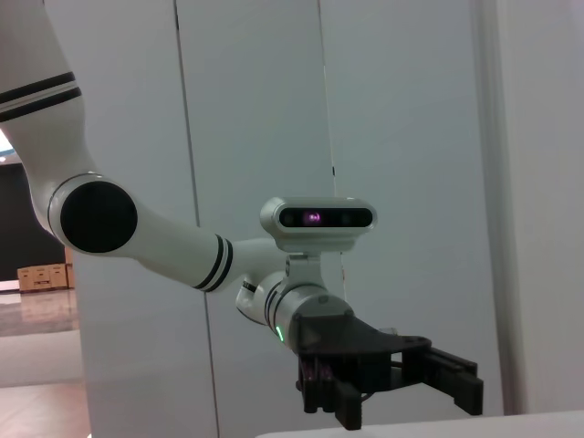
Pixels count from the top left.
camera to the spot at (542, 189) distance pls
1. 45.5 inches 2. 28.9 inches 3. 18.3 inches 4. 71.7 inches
1.
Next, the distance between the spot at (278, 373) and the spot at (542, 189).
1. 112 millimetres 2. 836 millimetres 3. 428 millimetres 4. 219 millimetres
2.
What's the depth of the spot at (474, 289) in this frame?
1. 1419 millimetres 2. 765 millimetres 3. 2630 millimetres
1.
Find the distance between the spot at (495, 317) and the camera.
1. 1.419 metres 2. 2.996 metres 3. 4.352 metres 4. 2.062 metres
1.
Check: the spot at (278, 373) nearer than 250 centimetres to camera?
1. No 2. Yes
2.
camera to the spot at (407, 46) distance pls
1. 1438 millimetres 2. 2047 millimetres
1.
